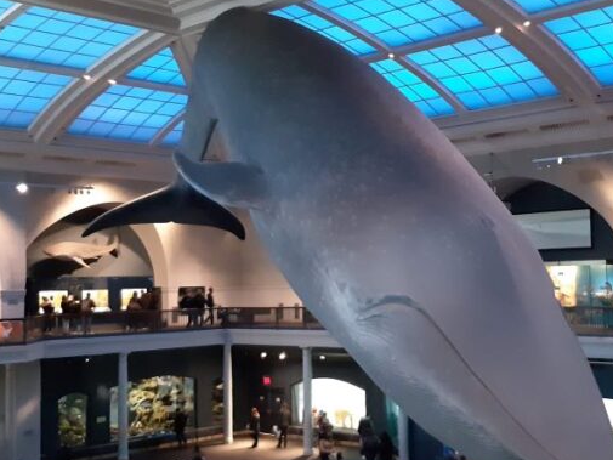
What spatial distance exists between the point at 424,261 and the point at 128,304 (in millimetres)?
30850

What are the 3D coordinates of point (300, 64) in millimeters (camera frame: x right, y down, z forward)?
(-27, -861, 4362)

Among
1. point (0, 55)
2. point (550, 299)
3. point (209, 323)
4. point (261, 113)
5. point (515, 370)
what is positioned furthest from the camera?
point (209, 323)

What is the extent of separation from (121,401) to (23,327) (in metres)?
4.28

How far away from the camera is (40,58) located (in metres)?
25.5

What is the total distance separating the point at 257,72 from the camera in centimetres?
459

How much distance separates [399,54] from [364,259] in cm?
2235

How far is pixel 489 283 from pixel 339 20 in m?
21.3

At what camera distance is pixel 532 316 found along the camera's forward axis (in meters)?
2.98

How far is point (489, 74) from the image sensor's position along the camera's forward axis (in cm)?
2447

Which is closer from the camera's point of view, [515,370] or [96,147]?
[515,370]

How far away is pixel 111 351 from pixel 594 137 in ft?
54.0

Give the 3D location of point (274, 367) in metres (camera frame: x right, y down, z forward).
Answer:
(-1.15, 5.15, 31.30)

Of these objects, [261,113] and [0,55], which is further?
[0,55]

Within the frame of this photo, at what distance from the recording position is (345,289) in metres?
3.11

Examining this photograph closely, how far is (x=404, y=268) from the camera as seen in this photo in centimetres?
295

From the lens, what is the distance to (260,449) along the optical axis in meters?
28.5

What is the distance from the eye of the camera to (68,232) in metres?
33.1

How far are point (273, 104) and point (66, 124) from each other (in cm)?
2560

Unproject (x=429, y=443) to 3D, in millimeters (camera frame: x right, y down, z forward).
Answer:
(3699, 6441, 24680)

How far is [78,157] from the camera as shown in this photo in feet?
98.1

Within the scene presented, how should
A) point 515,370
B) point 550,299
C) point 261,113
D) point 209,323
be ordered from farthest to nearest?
point 209,323
point 261,113
point 550,299
point 515,370

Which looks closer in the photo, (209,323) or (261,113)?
(261,113)
